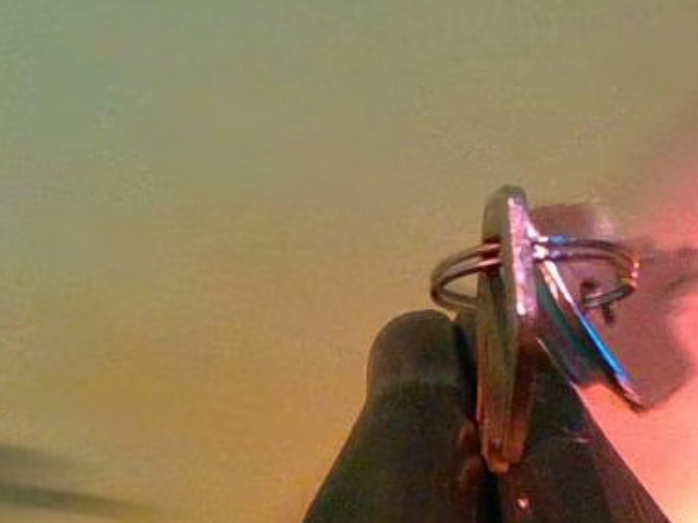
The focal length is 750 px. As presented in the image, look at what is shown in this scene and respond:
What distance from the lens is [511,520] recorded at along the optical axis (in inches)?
2.42

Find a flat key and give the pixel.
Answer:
[505,312]

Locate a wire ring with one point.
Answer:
[595, 249]

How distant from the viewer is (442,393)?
0.243 ft

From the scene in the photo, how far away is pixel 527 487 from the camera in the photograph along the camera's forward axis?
0.207 ft

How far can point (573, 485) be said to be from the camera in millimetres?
63

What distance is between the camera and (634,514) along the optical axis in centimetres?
6.2
